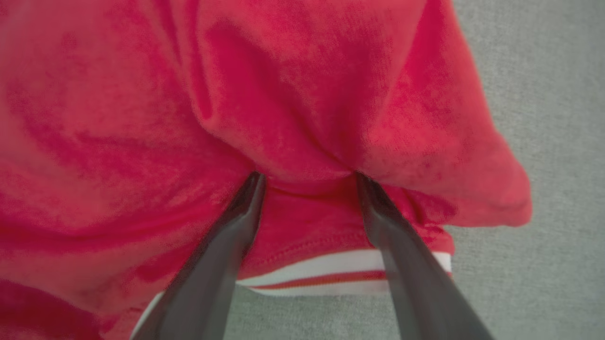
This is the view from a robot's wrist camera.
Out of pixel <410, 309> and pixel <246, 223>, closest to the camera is pixel <410, 309>.
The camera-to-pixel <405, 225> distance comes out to 8 cm.
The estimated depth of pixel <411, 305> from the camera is 6 cm.
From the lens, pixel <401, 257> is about 7 cm away.
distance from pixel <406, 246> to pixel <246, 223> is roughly 5 cm
